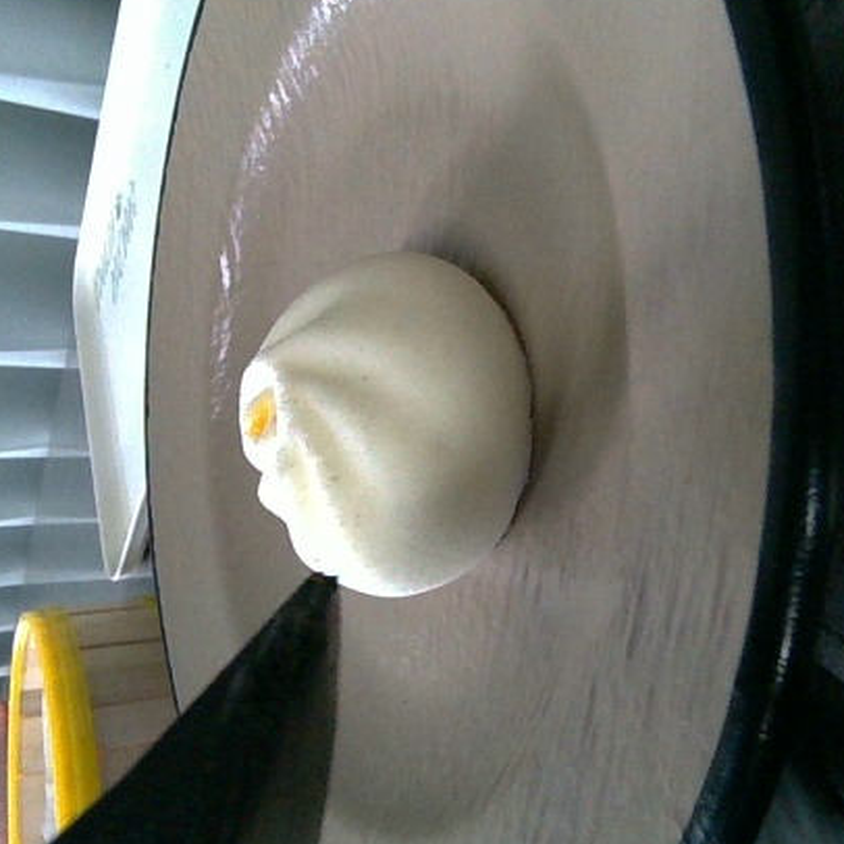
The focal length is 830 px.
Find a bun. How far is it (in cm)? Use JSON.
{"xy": [396, 447], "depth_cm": 12.1}
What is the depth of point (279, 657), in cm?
8.0
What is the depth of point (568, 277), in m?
0.129
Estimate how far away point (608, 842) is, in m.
0.088
